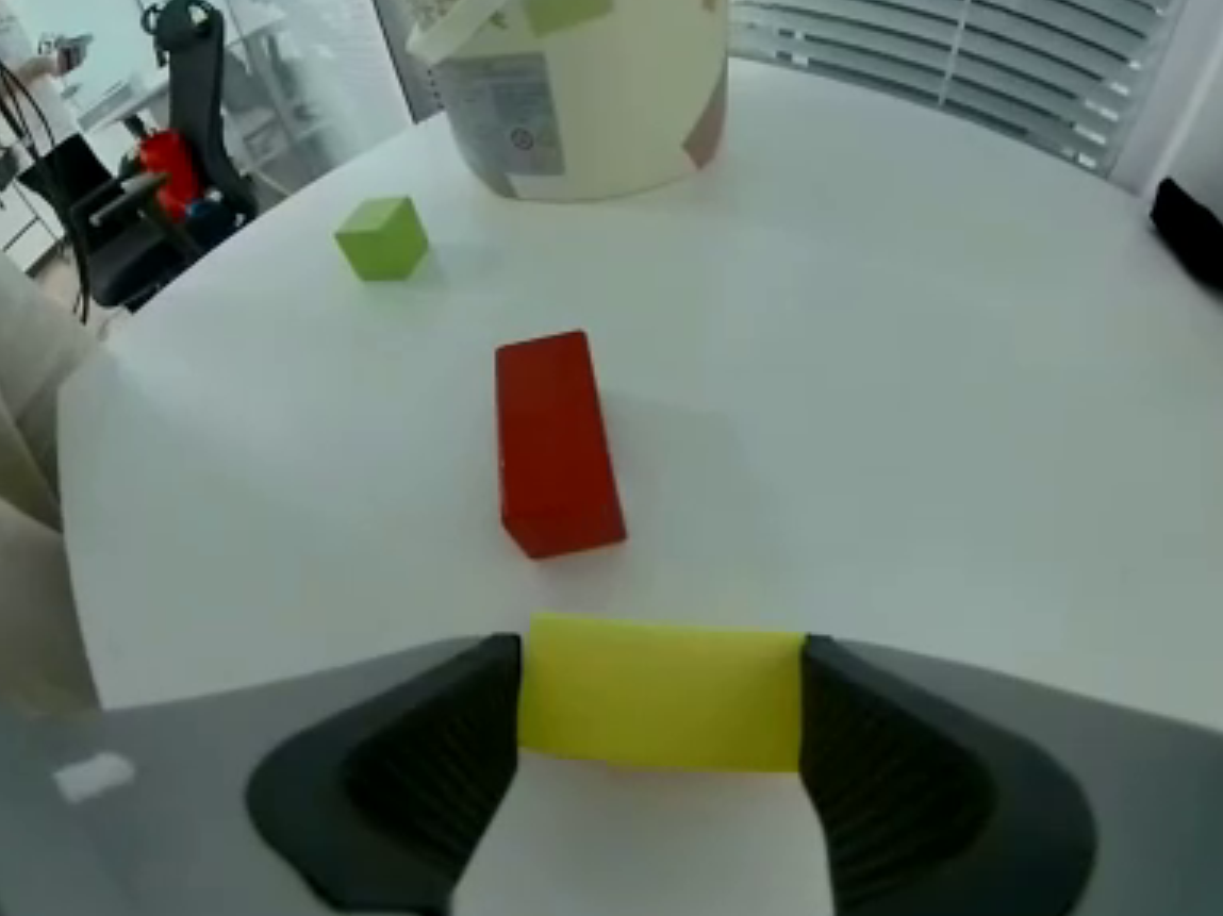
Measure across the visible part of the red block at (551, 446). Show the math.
Real size ≈ 2.9 cm
Edges: (500, 456), (606, 436)
Size in the image = sqrt((606 - 500)^2 + (456 - 436)^2) = 108 px
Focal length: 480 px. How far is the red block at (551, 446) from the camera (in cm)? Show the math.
Distance = focal length * real size / size in the image = 480 * 2.9 / 108 = 12.9 cm
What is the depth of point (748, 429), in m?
0.160
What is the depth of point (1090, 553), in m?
0.125
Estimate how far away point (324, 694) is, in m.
0.065
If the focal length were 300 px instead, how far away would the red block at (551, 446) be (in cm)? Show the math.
Distance = focal length * real size / size in the image = 300 * 2.9 / 108 = 8.1 cm
